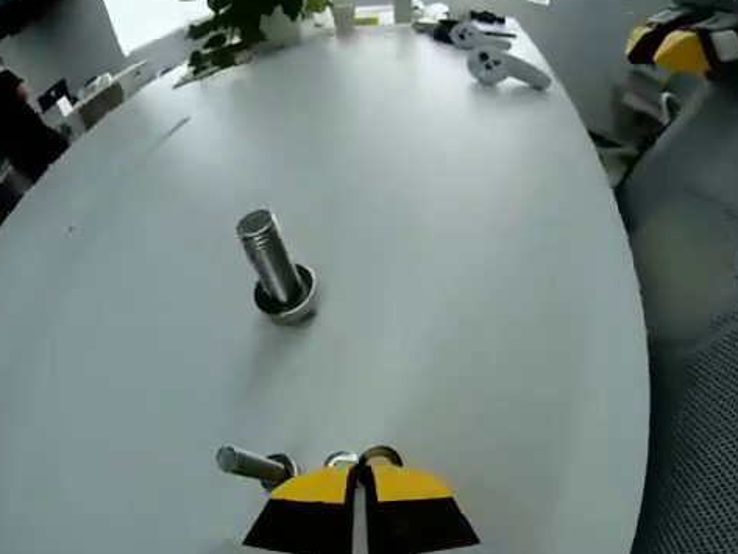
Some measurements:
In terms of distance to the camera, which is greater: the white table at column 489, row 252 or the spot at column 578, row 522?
white table at column 489, row 252
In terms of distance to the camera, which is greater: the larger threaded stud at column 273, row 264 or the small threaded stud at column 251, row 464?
larger threaded stud
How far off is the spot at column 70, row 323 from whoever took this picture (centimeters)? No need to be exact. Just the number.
21
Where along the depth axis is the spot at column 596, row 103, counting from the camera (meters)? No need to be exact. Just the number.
1.67
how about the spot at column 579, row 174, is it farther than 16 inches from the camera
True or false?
false
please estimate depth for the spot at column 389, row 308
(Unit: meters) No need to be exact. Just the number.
0.19
